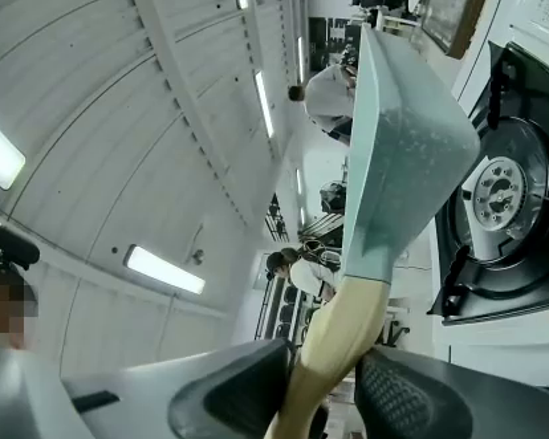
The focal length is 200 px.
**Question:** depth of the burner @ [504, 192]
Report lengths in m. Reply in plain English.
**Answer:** 0.11 metres from the camera.

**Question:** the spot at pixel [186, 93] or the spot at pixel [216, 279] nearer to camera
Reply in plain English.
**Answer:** Should be the spot at pixel [186, 93].

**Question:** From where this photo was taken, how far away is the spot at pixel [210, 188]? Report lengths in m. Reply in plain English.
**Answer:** I'd estimate 3.16 metres.

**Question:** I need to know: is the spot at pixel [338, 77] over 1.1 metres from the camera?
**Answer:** Yes.

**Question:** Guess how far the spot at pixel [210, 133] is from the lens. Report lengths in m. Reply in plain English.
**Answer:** Maybe 2.60 metres.

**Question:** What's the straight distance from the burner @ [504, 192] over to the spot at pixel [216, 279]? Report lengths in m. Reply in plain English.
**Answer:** Straight line: 3.85 metres.

